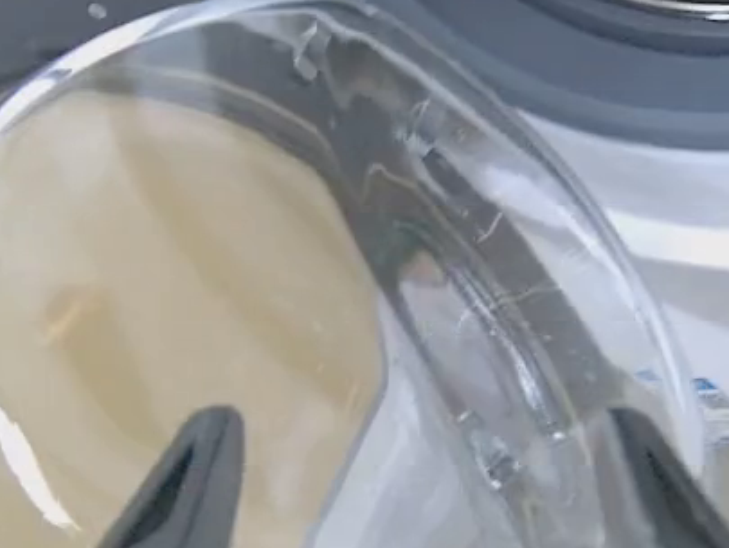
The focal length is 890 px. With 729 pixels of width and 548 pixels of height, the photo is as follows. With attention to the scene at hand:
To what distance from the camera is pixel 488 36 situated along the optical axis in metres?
0.517

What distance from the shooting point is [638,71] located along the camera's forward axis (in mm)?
491

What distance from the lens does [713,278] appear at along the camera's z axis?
0.512 metres

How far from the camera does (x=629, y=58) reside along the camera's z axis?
498mm

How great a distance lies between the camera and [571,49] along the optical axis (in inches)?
20.42
